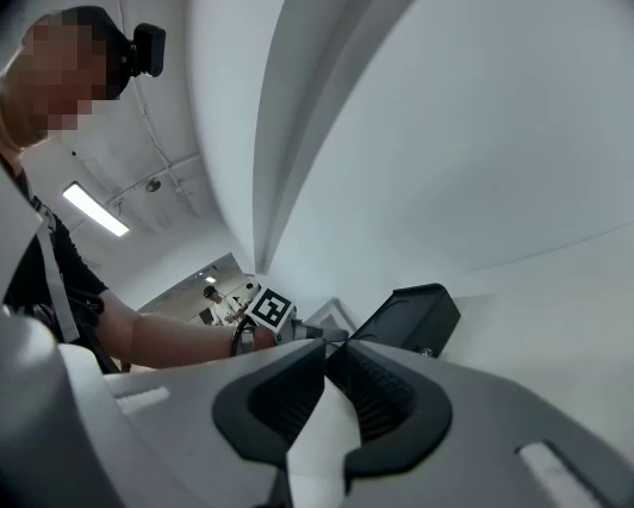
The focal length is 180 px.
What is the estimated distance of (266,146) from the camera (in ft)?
1.984

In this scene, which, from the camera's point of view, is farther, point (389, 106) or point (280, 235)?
point (280, 235)

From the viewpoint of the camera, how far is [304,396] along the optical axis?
0.084 meters

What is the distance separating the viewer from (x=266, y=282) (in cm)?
329.7

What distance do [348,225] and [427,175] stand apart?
1.145ft

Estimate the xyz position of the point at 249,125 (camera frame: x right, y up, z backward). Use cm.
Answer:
(-24.0, 43.8, -52.9)

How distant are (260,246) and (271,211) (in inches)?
26.52

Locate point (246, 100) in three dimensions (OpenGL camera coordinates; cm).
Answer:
(-24.5, 50.0, -47.1)

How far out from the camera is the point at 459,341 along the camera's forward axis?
0.710 ft

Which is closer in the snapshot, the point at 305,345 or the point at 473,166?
the point at 305,345

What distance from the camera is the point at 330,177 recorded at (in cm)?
58.6

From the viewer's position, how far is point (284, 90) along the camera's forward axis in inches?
16.16

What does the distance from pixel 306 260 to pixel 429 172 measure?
3.022 feet

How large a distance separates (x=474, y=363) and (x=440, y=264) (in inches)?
11.78

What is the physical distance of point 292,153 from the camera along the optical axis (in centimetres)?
68.9

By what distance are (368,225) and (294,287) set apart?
4.520ft

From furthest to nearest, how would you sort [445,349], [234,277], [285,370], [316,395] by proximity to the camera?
[234,277]
[445,349]
[316,395]
[285,370]

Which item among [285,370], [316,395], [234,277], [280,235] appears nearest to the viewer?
[285,370]

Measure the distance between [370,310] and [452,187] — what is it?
0.691 metres

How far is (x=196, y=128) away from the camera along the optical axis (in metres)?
1.613

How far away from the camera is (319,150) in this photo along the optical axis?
0.558 metres

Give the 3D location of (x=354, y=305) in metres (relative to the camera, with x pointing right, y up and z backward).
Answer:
(0.204, -0.288, -0.952)

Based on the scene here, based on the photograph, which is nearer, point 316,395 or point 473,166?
point 316,395
